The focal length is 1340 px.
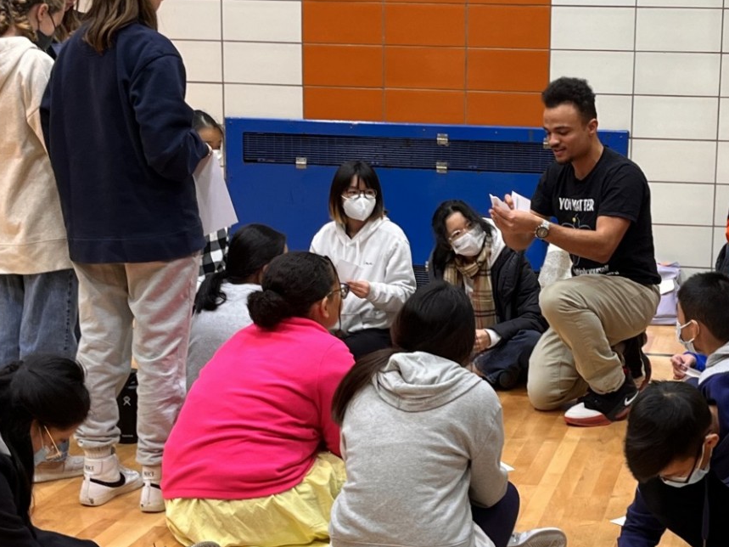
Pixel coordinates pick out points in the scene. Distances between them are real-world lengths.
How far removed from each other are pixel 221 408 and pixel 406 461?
763 millimetres

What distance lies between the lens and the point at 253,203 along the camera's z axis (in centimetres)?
779

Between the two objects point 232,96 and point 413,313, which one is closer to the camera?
point 413,313

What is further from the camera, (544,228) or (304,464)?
(544,228)

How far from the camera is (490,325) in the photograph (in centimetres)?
591

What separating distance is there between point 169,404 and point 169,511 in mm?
512

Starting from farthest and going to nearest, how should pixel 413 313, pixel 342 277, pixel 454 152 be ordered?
pixel 454 152, pixel 342 277, pixel 413 313

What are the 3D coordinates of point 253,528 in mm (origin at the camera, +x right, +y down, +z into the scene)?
(-315, 728, 3875)

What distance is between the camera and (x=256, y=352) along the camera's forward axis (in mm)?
3924

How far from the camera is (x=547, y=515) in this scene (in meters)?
4.25

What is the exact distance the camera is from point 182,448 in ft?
12.9

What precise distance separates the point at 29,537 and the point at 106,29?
1.75m

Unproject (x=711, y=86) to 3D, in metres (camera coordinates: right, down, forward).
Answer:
(1.88, -1.02, 7.16)

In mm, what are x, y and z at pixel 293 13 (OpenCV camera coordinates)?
(-393, -1464, 7723)

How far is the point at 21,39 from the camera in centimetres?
453

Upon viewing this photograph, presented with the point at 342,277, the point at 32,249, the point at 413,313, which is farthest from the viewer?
the point at 342,277

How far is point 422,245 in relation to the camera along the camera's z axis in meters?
7.58

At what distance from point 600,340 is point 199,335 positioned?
5.14ft

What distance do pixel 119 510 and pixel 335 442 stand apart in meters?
0.87

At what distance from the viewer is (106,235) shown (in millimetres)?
4256

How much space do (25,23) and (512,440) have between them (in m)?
2.29

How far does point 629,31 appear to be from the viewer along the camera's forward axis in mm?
7252

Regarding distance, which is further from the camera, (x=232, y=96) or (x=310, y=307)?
(x=232, y=96)
